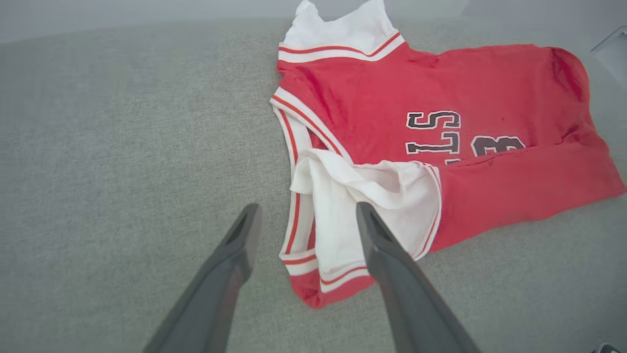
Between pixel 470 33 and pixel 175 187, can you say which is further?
pixel 470 33

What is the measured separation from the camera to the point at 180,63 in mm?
260

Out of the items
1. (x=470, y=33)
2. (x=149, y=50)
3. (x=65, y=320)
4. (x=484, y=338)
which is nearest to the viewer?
(x=65, y=320)

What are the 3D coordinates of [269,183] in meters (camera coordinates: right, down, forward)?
(-0.039, -0.003, 0.216)

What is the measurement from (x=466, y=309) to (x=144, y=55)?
42.1cm

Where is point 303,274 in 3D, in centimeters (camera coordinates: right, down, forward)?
(-0.7, 6.9, 18.6)

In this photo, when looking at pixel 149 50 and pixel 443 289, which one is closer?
pixel 443 289

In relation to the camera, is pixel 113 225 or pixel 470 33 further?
pixel 470 33

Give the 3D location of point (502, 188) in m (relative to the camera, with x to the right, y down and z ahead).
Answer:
(0.187, 0.002, 0.232)

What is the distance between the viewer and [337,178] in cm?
18.2

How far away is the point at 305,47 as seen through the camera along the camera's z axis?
0.255 m

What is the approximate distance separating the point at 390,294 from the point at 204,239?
16.5cm

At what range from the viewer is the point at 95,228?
18.4cm

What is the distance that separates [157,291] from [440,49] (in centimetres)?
43.5

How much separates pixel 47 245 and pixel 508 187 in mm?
409

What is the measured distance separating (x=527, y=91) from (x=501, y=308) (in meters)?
0.268

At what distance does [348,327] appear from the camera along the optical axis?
191 mm

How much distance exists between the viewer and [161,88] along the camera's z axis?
24.3 centimetres

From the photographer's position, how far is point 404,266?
0.236ft

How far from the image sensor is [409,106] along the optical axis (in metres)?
0.270

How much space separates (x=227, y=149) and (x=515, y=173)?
292mm

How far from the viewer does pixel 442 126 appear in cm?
26.5

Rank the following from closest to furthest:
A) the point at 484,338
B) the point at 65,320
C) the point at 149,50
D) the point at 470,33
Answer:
the point at 65,320 < the point at 484,338 < the point at 149,50 < the point at 470,33
